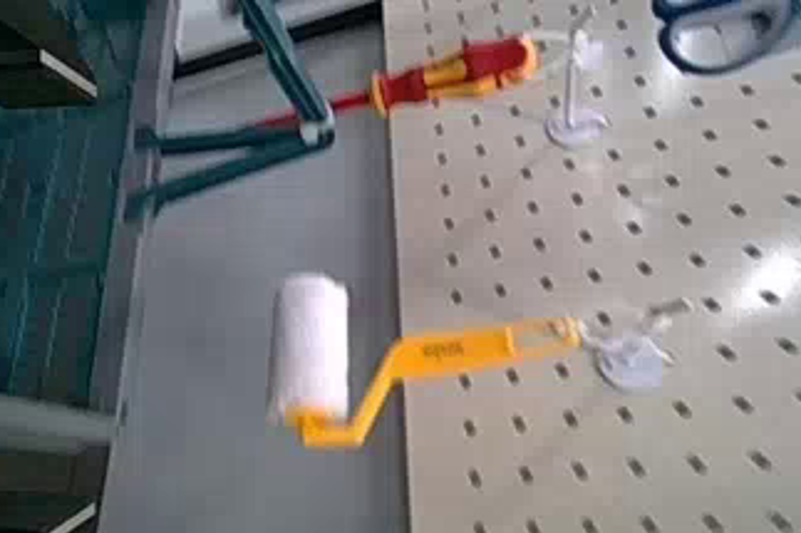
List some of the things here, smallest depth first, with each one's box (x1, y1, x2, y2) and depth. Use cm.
- yellow paint roller: [268, 273, 580, 449], 26.9 cm
- white plastic hook: [583, 300, 692, 392], 30.7 cm
- white plastic hook: [546, 5, 610, 149], 37.8 cm

